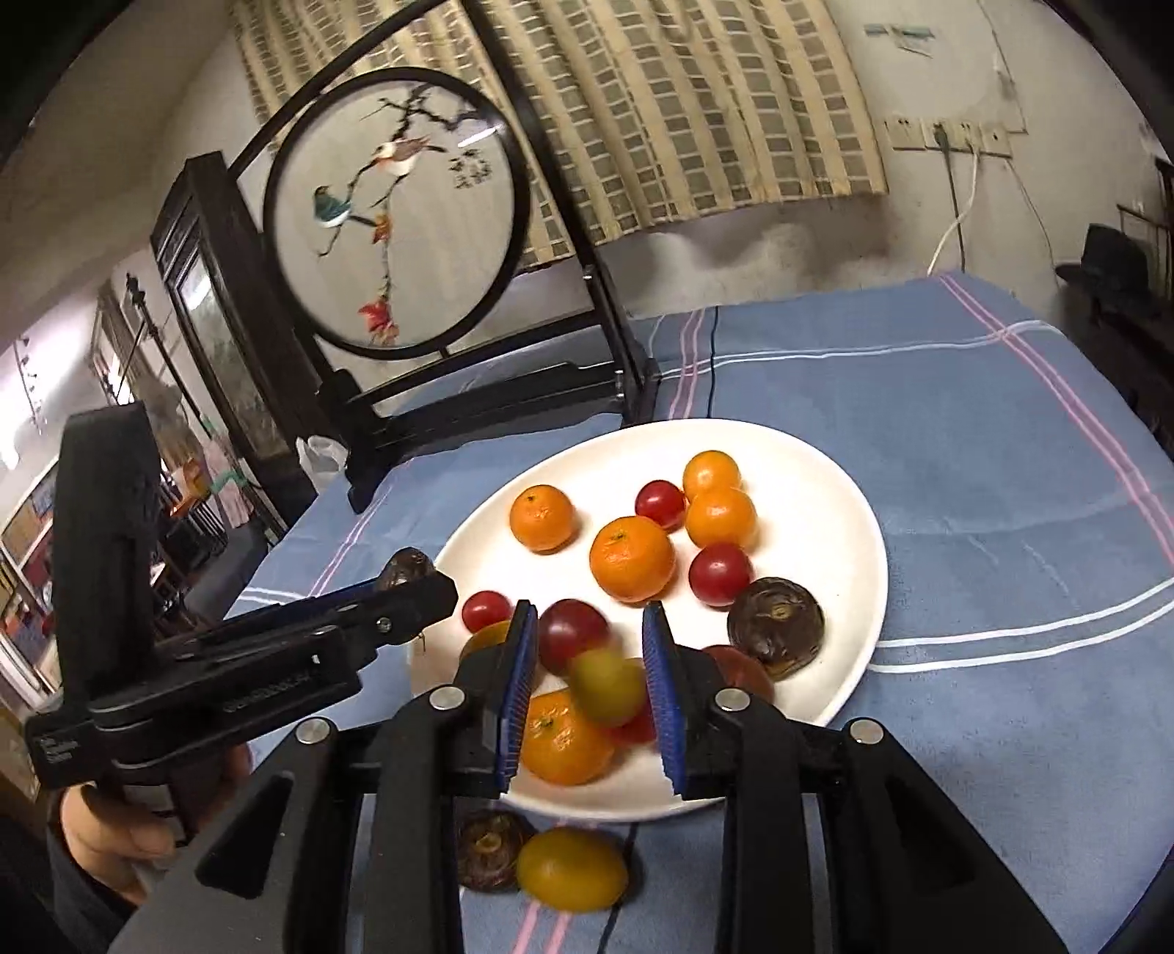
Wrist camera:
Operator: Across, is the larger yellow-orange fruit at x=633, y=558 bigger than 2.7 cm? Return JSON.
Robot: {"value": true}
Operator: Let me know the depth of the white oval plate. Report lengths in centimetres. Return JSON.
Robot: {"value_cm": 22.0}
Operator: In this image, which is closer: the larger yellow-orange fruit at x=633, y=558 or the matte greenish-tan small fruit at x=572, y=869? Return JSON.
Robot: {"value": "matte greenish-tan small fruit"}
